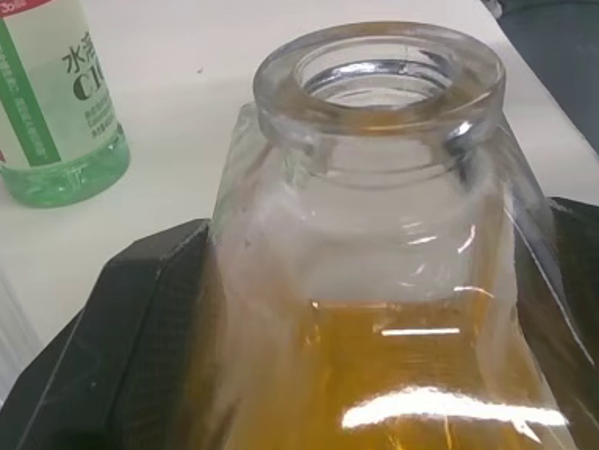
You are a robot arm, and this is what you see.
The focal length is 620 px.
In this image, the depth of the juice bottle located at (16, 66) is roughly 25.7 cm.
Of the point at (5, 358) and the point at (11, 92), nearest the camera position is the point at (5, 358).
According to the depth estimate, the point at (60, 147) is 28.1 cm from the camera.
